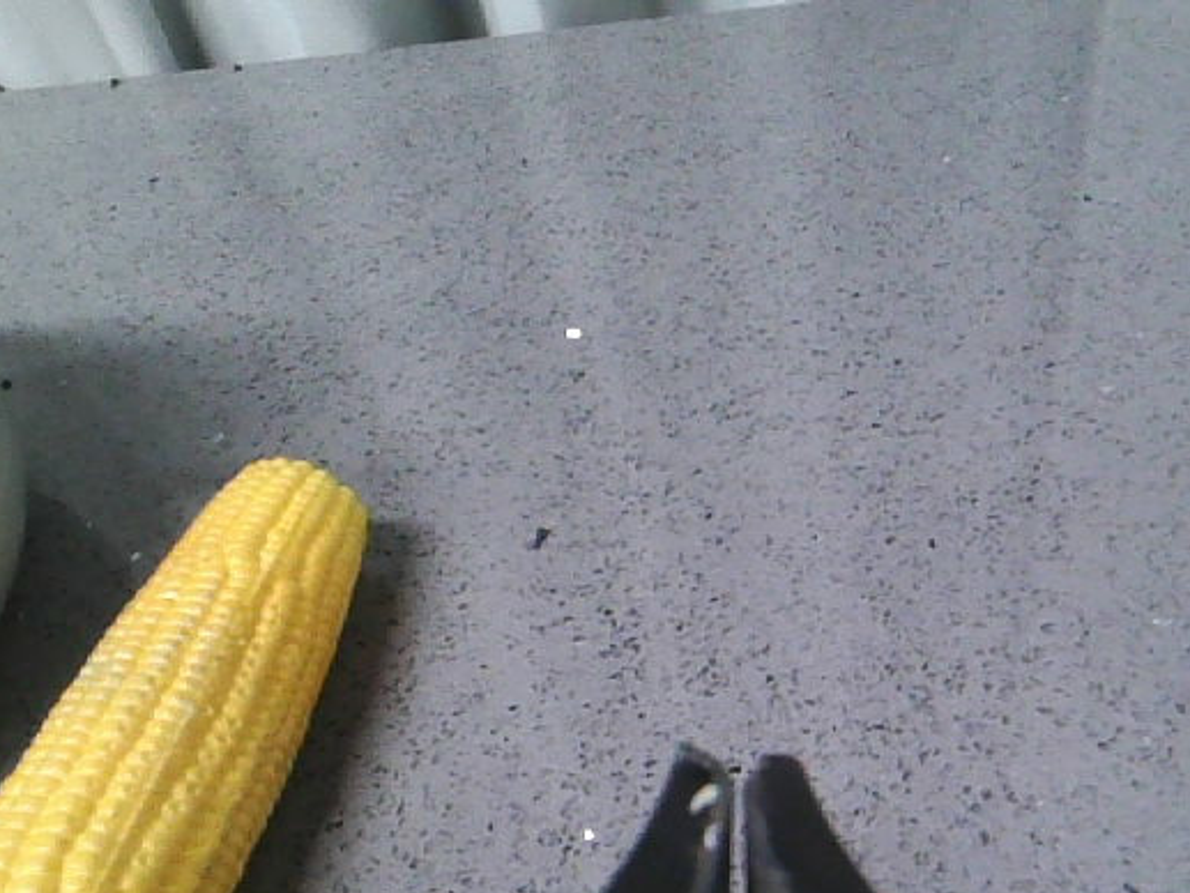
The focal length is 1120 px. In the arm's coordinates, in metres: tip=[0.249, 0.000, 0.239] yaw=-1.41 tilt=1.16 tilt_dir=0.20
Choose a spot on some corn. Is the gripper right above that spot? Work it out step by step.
Corn: pixel (134, 806)
Going straight down, the gripper lands: below the picture
Offset right in the picture ≈ -0.128 m
Offset up in the picture ≈ 0.064 m
Picture right, in the arm's axes = (cos(yaw), sin(yaw)) = (cos(-1.41), sin(-1.41)) = (0.160, -0.987)
Picture up, in the arm's axes = (-sin(yaw), cos(yaw)) = (0.987, 0.160)
Move = offset right × picture right + offset up × picture up = -0.128 × (0.160, -0.987) + 0.064 × (0.987, 0.160) = (0.043, 0.137) m
Goal = tip + move = (0.249, 0.000) + (0.043, 0.137) = (0.292, 0.137) m
Length of the move = √(0.043² + 0.137²) = 0.144 m
Lined up (within 0.02 m)? 0.144 ≥ 0.02, so no
